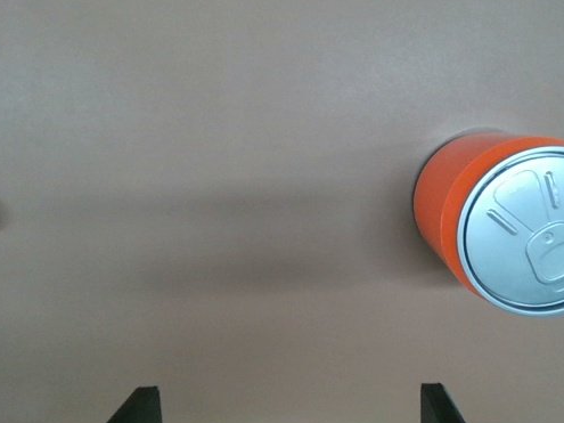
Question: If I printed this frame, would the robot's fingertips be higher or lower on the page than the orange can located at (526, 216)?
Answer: Lower

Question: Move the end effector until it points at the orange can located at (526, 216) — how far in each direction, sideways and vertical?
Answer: 8.2 inches to the right, 1.7 inches up

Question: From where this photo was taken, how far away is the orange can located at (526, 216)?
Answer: Approx. 16.3 inches

